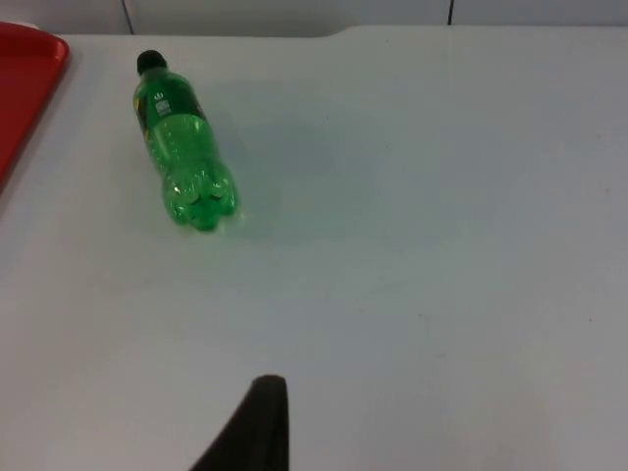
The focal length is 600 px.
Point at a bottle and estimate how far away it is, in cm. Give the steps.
Pixel: (199, 188)
Endpoints: (148, 149), (211, 130)
Size in pixels = √((211 − 148)² + (149 − 130)²) = 66 px
Actual size ≈ 5.9 cm
Distance from the camera = focal length × actual size ÷ size in pixels = 600 × 5.9 ÷ 66 = 53.6 cm
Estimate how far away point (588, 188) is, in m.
0.545
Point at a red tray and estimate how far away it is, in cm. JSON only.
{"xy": [33, 56], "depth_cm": 70.5}
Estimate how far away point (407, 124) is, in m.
0.613
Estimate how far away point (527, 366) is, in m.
0.435
